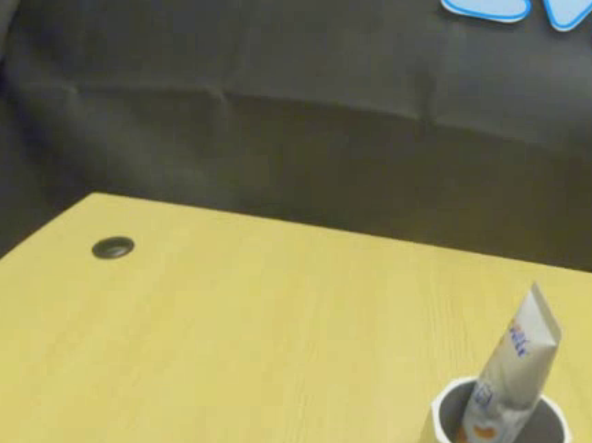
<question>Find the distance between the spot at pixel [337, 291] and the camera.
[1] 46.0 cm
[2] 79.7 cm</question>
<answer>1</answer>
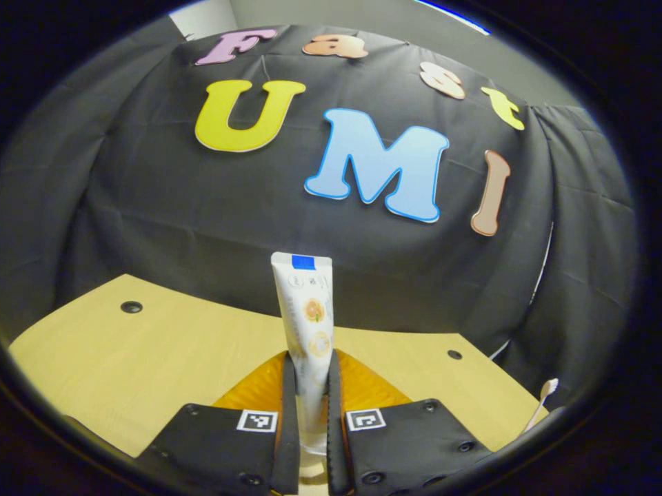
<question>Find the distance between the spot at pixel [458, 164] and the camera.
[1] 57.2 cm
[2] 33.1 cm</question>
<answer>1</answer>
